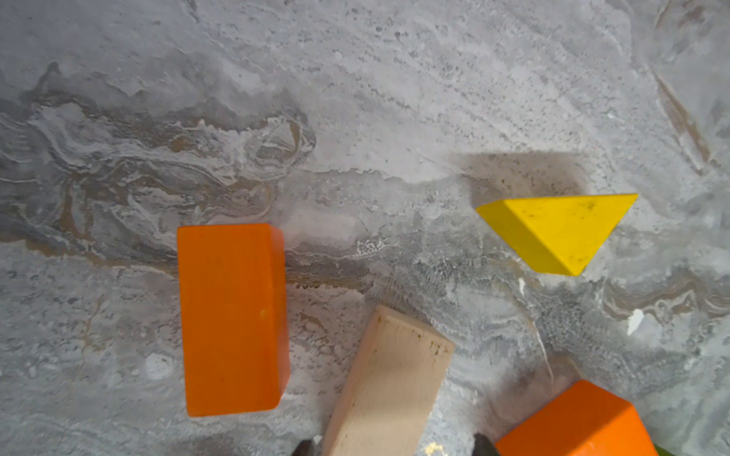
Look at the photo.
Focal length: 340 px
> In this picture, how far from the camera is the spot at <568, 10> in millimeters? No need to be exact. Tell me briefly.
Depth: 157 millimetres.
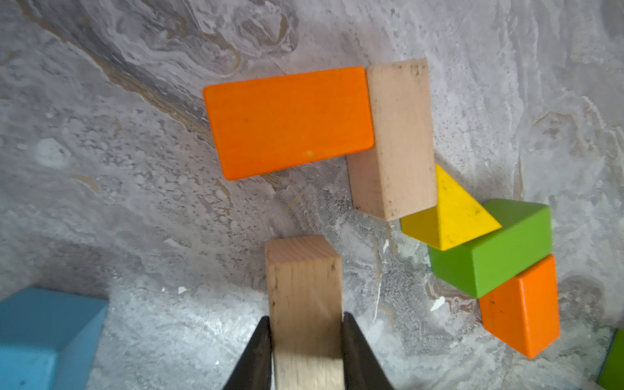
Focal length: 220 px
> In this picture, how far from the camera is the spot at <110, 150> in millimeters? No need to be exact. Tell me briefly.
Depth: 86 millimetres.
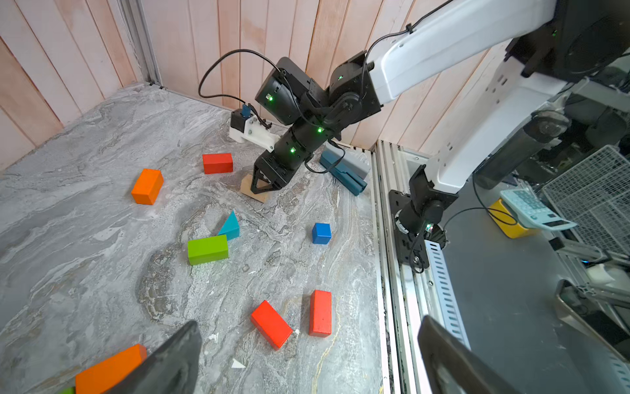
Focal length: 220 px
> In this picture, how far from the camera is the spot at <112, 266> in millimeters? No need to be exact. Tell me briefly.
Depth: 337 millimetres.
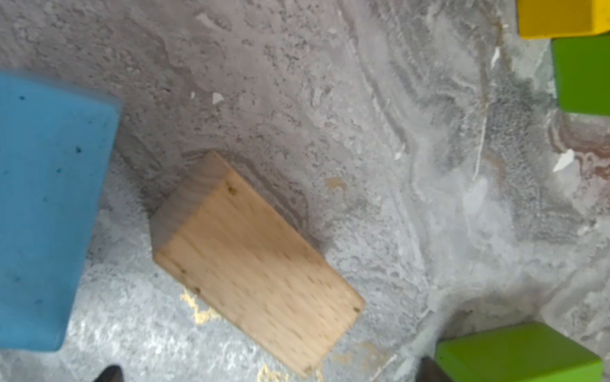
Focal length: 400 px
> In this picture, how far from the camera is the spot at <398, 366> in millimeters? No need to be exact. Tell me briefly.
Depth: 177 millimetres.
